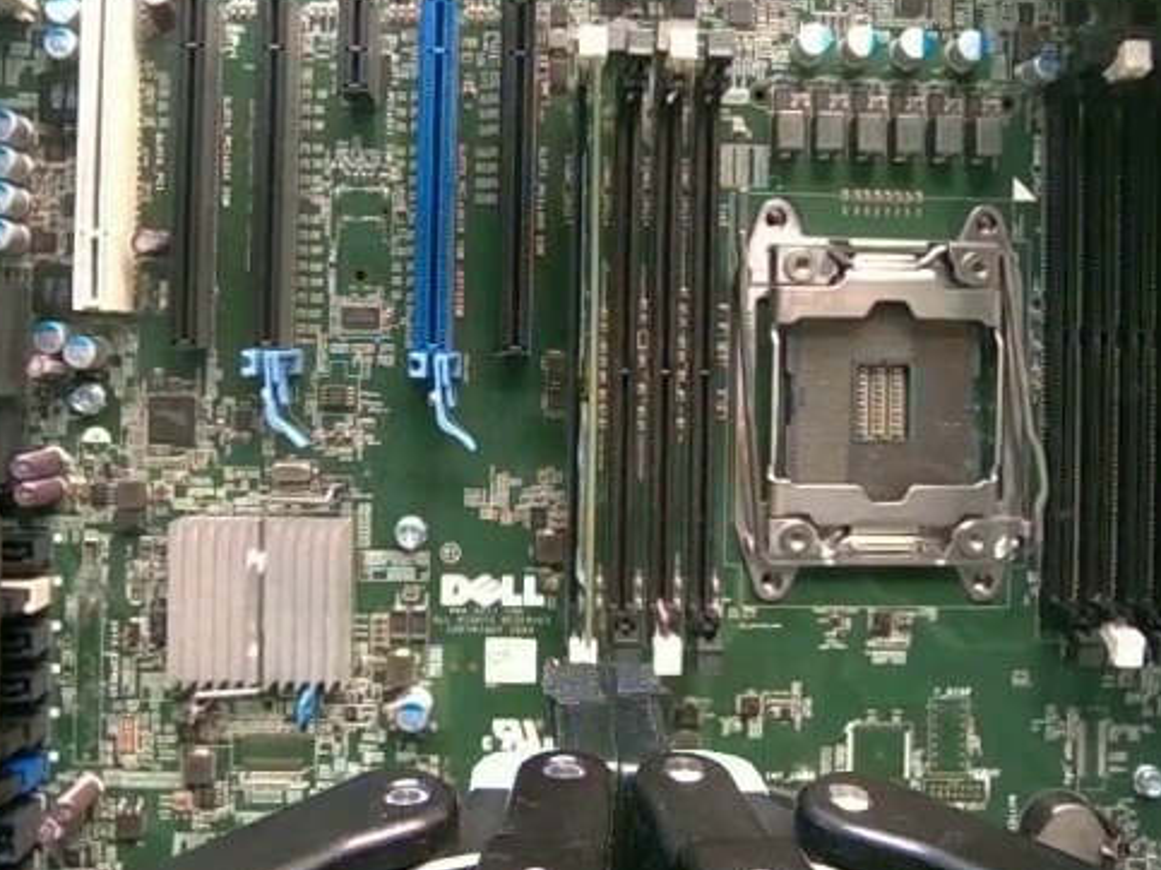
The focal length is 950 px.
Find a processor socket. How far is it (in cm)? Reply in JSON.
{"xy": [885, 388], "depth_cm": 24.8}
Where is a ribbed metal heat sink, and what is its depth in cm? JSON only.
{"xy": [253, 599], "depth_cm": 23.7}
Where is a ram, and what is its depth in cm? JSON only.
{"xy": [585, 356], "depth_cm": 24.4}
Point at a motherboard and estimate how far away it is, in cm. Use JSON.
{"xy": [371, 267], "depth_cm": 24.7}
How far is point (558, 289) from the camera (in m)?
0.248
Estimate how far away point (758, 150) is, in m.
0.250
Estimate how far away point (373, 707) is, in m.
0.245
